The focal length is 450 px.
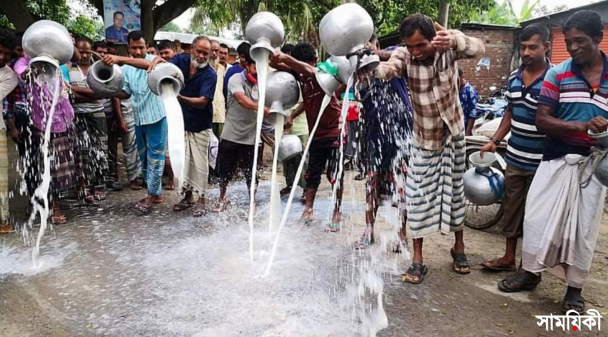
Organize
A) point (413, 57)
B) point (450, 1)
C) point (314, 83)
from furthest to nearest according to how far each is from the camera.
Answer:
1. point (450, 1)
2. point (314, 83)
3. point (413, 57)

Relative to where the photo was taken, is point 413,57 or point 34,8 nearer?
point 413,57

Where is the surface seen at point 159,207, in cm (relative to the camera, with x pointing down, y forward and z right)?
(42, 479, -153)

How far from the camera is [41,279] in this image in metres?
3.03

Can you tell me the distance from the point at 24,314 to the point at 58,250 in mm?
1030

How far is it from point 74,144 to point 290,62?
8.37ft

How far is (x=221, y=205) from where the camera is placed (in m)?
4.73

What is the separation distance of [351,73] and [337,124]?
4.19 ft

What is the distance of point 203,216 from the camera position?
4.48 metres

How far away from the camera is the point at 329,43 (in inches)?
112

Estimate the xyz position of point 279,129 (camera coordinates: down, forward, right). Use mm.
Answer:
(-314, 3628, -199)

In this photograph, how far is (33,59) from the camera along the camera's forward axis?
10.5ft

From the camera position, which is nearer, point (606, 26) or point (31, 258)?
point (31, 258)

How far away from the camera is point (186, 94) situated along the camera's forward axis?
435 cm

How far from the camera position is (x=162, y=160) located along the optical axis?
4.53 meters

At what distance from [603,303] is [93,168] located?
194 inches

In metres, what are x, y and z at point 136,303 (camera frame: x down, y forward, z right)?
(0.81, 2.70, -1.00)

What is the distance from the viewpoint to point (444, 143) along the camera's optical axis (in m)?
3.06

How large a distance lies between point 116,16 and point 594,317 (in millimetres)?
8170

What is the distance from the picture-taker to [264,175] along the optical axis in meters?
6.39

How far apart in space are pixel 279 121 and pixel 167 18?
25.0 ft

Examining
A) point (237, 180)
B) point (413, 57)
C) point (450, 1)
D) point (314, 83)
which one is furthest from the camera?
point (450, 1)
